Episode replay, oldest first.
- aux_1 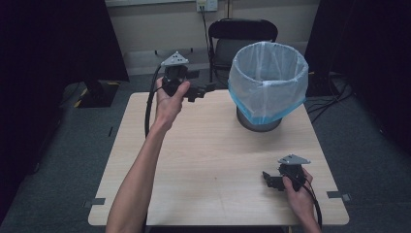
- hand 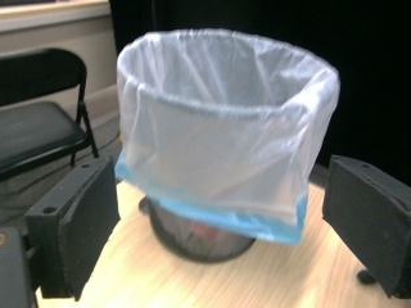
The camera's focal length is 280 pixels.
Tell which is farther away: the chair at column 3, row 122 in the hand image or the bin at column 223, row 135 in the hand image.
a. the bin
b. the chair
b.
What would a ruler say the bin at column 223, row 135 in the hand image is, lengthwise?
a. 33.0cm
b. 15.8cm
a.
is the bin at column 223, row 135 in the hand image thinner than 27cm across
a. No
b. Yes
b.
